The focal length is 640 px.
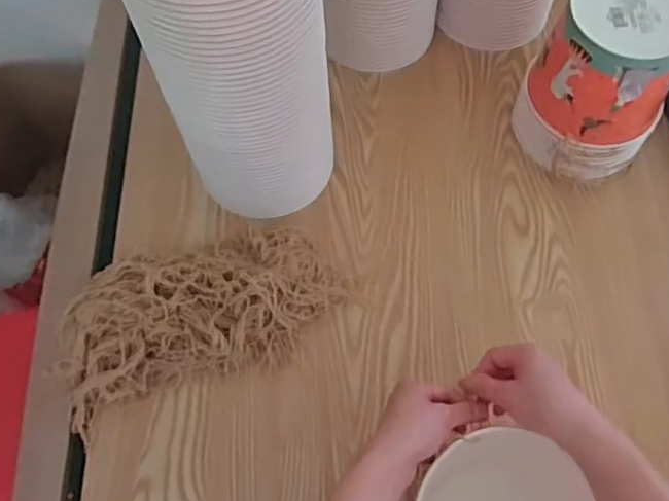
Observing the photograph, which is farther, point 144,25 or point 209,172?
point 209,172

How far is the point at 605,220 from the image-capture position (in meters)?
0.758

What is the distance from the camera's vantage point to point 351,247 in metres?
0.759

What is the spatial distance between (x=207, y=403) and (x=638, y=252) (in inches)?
20.40

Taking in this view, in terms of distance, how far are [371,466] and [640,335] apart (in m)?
0.379

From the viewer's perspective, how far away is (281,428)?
2.228 ft

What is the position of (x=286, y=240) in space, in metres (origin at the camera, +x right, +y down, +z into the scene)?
(-0.053, -0.012, 0.729)

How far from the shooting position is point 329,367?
70.2 centimetres

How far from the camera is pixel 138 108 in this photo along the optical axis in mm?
838

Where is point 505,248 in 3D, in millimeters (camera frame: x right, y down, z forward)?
(203, -2, 750)

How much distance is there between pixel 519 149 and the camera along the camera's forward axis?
80.3cm

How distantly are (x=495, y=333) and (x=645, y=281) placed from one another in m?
0.190

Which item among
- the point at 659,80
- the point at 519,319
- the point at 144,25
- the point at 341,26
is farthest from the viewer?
the point at 341,26

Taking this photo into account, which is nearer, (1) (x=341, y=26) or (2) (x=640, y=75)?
(2) (x=640, y=75)

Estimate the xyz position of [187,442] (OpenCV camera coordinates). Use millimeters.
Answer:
(-149, 197, 678)

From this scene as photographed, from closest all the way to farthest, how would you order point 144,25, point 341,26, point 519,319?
point 144,25, point 519,319, point 341,26

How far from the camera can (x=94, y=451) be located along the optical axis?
2.236 feet

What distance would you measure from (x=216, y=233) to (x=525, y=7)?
1.627 feet

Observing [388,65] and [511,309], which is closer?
[511,309]

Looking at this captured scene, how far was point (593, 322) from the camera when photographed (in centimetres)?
70.6

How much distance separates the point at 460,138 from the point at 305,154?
8.34 inches

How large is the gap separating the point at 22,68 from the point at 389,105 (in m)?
0.758

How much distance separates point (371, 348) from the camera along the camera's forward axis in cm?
71.2
